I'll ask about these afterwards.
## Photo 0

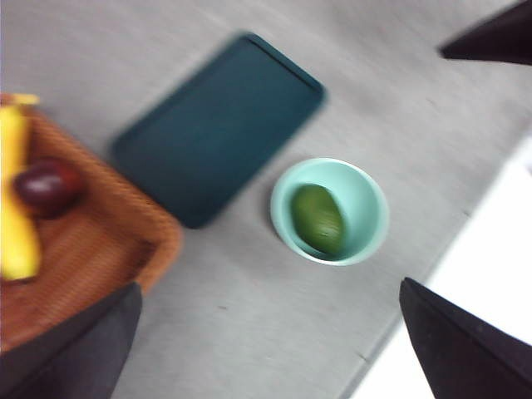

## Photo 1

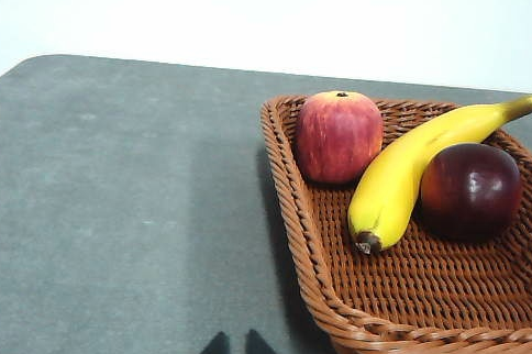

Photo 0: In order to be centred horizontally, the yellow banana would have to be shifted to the right.
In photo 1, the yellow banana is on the right.
